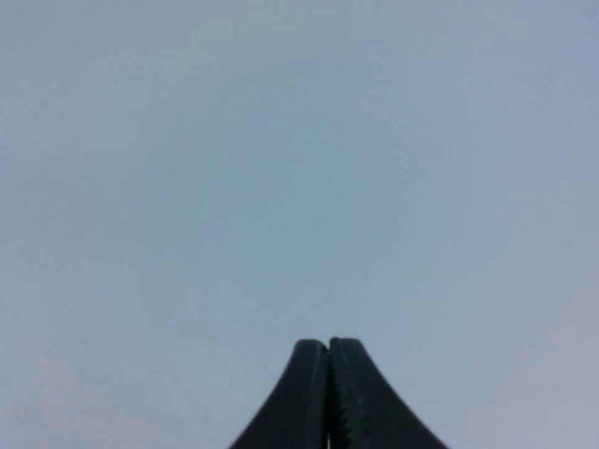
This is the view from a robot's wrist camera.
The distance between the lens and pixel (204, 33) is 31 cm.
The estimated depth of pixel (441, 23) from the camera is 31 cm.
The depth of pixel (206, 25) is 31 cm.
